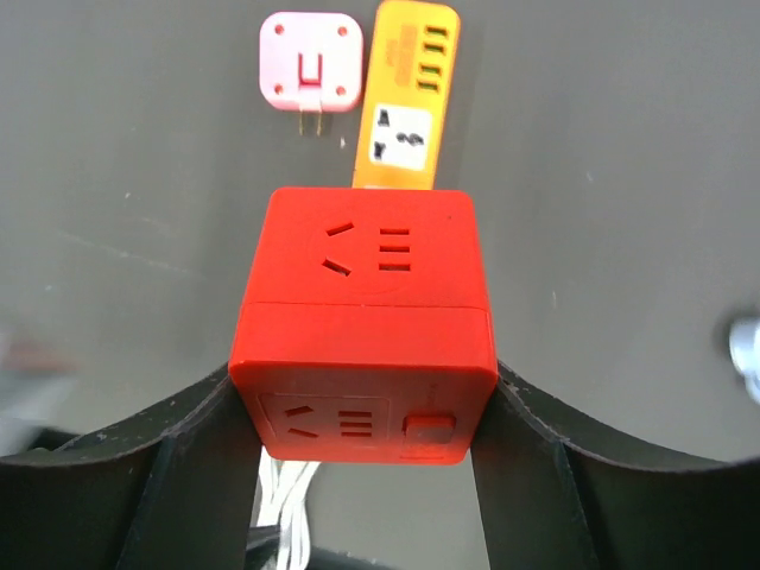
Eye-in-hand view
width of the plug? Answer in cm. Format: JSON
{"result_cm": 5.8}
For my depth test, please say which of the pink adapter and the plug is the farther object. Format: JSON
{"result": "pink adapter"}
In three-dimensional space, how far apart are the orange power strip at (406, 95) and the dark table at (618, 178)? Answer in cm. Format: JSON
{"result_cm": 15.5}
